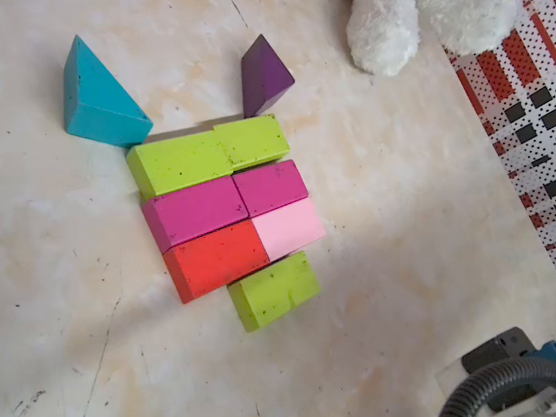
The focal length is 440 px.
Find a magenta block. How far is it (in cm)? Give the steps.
Location: (193, 212)
Edge pixels: (185, 189), (204, 234)
Size in pixels = sqrt((204 - 185)**2 + (234 - 189)**2) = 49 px
True size ~ 2.8 cm
Distance = focal length * true size / size in pixels = 440 * 2.8 / 49 = 25.1 cm
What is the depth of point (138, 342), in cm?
23.0
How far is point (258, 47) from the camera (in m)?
0.32
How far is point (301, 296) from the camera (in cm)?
28.5
